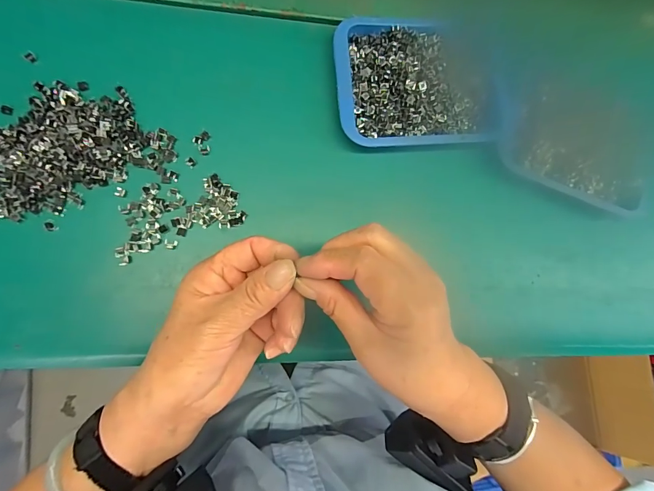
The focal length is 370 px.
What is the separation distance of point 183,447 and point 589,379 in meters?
1.035

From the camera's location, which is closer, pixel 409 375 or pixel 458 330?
pixel 409 375

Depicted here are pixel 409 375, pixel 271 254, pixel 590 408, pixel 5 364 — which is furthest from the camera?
pixel 590 408

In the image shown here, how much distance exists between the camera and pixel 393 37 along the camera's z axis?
32.2 centimetres

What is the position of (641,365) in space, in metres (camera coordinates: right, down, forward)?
(0.705, 0.269, 0.811)

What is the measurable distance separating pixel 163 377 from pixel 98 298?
0.124 meters

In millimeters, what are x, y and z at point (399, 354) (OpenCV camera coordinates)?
(39, 58, 199)

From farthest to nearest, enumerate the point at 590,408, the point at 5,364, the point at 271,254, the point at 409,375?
the point at 590,408, the point at 5,364, the point at 271,254, the point at 409,375

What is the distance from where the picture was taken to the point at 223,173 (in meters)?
0.308

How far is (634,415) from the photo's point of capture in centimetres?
83.1

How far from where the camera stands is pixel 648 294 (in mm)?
351

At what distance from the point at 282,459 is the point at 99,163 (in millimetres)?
270

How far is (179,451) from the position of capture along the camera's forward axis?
24.0 cm

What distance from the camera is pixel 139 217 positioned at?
11.72 inches

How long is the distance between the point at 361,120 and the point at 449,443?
256 mm

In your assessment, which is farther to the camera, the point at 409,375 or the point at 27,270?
the point at 27,270

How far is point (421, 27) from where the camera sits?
32.7 cm

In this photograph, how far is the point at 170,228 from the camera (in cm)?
30.0

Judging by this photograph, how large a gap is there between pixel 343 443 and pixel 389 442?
0.190 feet

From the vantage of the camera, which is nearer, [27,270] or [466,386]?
[466,386]

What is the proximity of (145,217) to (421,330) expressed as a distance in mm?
232

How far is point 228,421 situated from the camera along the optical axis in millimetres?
389

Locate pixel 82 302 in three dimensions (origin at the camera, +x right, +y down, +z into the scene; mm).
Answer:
(-187, 43, 289)
